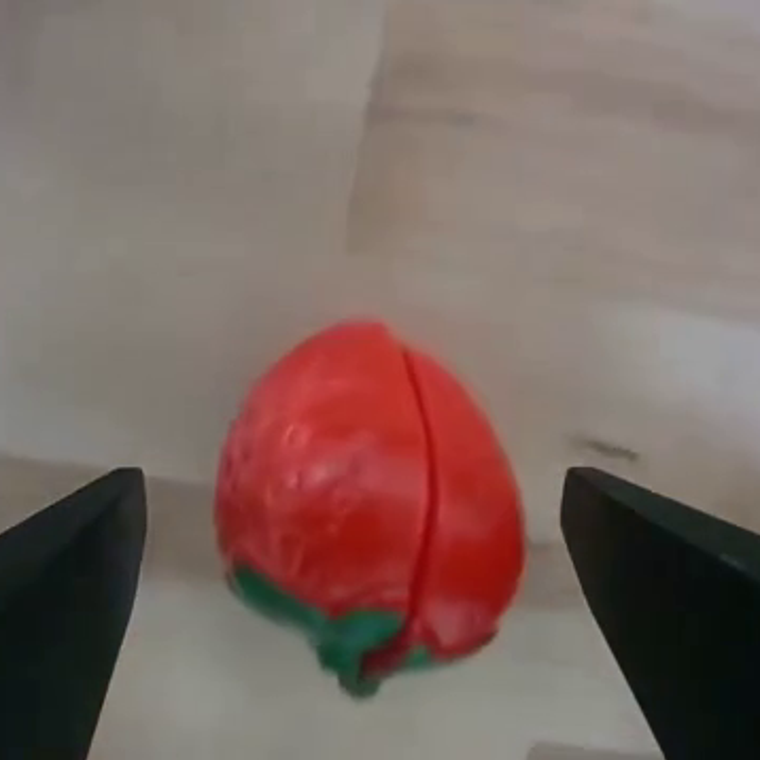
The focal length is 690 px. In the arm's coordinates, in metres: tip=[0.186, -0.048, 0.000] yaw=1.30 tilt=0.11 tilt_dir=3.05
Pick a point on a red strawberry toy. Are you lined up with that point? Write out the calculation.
Red strawberry toy: at (372, 510)
Where the gripper would land: (376, 498)
Error right in the picture ≈ -0.002 m
Error up in the picture ≈ 0.009 m
Picture right, in the arm's axes = (cos(yaw), sin(yaw)) = (cos(1.30), sin(1.30)) = (0.267, 0.964)
Picture up, in the arm's axes = (-sin(yaw), cos(yaw)) = (-0.964, 0.267)
Move = error right × picture right + error up × picture up = -0.002 × (0.267, 0.964) + 0.009 × (-0.964, 0.267) = (-0.009, 0.000) m
Target = tip + move = (0.186, -0.048) + (-0.009, 0.000) = (0.177, -0.048) m
Distance to move = √((-0.009)² + 0.000²) = 0.009 m
Lined up (within 0.02 m)? 0.009 < 0.02, so yes
